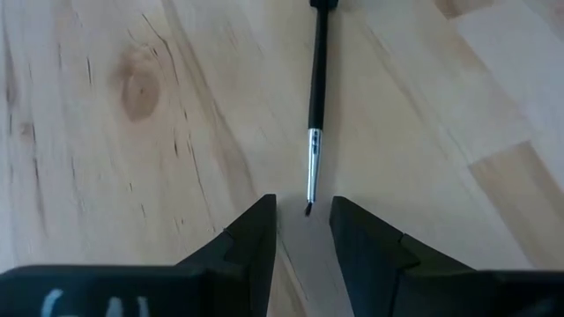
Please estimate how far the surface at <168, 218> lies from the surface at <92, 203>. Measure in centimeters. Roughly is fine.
Around 3 cm.
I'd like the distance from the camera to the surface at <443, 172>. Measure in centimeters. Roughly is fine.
Looks like 11 cm.
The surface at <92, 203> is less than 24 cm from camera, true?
yes
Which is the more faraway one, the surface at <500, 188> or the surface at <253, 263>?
The surface at <500, 188>.
